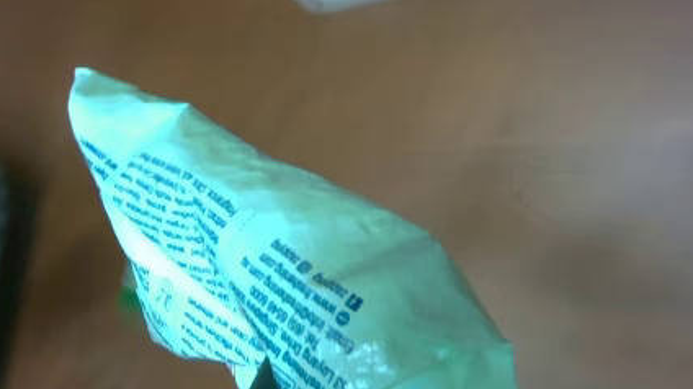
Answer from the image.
1. Please tell me the depth of the spot at (72, 56) as seen from the camera.
A. 30 cm B. 59 cm C. 83 cm D. 42 cm
B. 59 cm
2. Is the spot at (185, 93) or is the spot at (247, 242) the farther one from the camera?
A. the spot at (247, 242) B. the spot at (185, 93)
B. the spot at (185, 93)
3. Given the spot at (375, 8) and the spot at (231, 5), return the one farther from the camera.
A. the spot at (375, 8) B. the spot at (231, 5)
B. the spot at (231, 5)
4. What depth would a depth sensor at the camera report for the spot at (486, 115)?
A. 171 cm B. 38 cm C. 18 cm D. 80 cm
B. 38 cm
